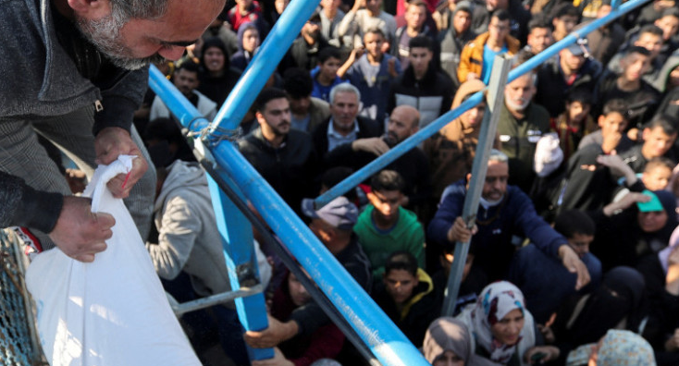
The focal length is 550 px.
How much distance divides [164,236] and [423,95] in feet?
8.99

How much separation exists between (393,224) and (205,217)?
1.13 metres

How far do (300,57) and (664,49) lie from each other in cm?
379

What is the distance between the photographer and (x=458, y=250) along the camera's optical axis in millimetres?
2635

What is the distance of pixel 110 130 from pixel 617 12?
2.68 m

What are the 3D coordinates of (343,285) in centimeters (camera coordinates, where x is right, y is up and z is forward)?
(1, -19, 106)

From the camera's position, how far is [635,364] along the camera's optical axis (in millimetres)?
2704

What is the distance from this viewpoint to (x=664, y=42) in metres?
5.52

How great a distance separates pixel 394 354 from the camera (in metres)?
0.95

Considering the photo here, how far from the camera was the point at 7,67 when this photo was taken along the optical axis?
104cm

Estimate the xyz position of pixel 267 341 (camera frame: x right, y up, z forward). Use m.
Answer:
(-0.27, -0.60, 2.14)

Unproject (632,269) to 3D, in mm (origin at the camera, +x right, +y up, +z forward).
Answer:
(1748, -511, 3287)

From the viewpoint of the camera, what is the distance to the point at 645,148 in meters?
3.90

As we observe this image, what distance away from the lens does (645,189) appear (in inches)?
145

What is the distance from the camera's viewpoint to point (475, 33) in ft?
18.6

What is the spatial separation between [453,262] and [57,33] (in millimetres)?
2089

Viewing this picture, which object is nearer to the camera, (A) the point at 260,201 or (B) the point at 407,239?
(A) the point at 260,201

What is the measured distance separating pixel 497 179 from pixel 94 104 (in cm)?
251

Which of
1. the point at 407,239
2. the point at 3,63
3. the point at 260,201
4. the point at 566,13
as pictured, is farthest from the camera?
the point at 566,13

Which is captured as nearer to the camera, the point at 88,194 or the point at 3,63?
the point at 3,63

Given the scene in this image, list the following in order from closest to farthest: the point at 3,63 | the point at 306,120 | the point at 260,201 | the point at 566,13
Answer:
the point at 3,63 < the point at 260,201 < the point at 306,120 < the point at 566,13

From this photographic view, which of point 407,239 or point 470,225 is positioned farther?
point 407,239

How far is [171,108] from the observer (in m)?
1.72
